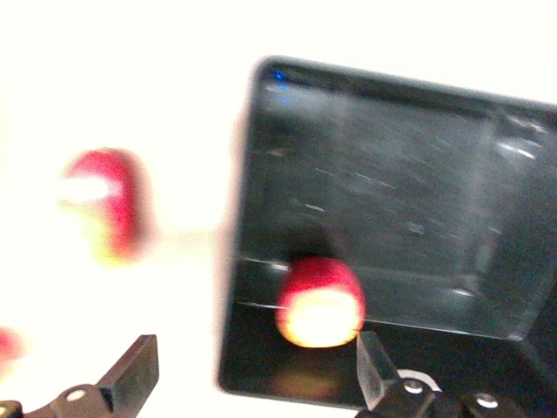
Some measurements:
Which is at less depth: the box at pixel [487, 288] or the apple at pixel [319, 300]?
The apple.

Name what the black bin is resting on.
A bright white surface

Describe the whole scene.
A shiny black bin sits on a bright white surface, with a round red and yellow object that looks like an apple inside it. A similar blurry red and yellow object lies on the surface to the left, and part of another red thing shows at the left edge. The dark fingers of a gripper are visible along the bottom.

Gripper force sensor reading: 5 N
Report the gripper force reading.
5 N

